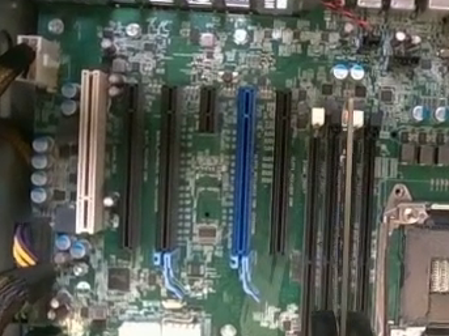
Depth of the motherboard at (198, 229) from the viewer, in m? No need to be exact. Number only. 0.29
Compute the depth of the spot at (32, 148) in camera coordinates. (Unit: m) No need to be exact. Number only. 0.29
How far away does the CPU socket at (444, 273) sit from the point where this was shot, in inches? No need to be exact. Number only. 11
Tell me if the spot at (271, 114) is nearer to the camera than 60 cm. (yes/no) Yes.
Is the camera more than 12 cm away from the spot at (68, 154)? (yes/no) Yes.
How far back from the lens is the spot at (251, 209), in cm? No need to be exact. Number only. 29
